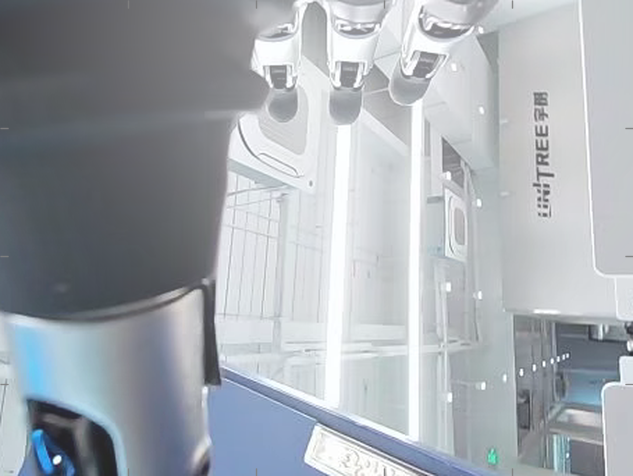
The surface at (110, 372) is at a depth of 7 cm.
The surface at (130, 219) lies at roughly 6 cm from the camera.
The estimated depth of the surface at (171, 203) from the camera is 6 cm.
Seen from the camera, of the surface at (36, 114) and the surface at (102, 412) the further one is the surface at (102, 412).
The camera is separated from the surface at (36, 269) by 6 cm.
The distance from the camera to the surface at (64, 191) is 5 cm.
